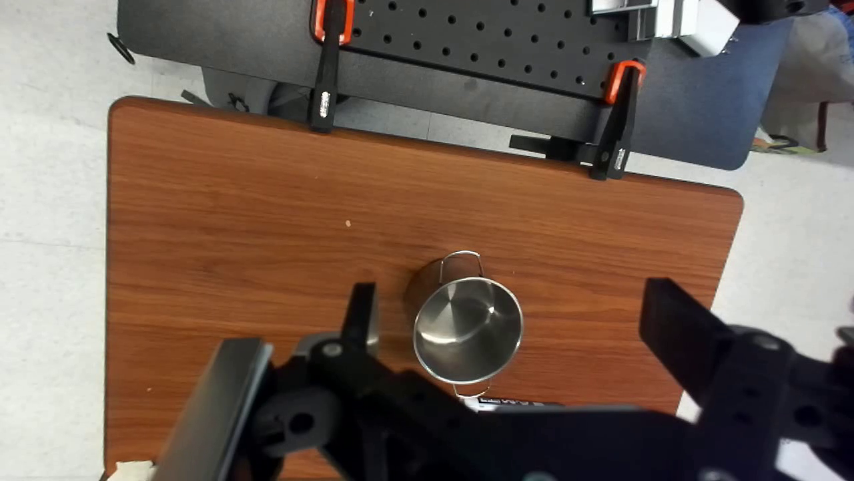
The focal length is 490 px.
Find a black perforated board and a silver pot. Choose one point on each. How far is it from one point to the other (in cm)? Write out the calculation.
Black perforated board: at (526, 42), depth ≈ 43.6 cm
Silver pot: at (467, 333), depth ≈ 48.6 cm
Offset in the image plane ≈ 27.2 cm
Depth offset = 48.6 − 43.6 = 5.0 cm
Total distance = √(offset in the image plane² + depth offset²) = √(27.2² + 5.0²) = 27.7 cm
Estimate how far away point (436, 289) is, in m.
0.405
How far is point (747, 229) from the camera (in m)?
1.608
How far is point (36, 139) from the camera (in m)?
1.128
